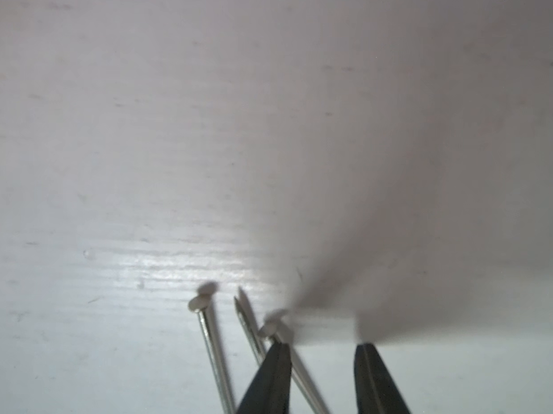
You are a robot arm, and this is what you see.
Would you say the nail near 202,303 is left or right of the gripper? left
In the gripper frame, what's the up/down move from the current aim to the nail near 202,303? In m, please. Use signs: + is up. 0.012
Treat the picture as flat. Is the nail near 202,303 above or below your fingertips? above
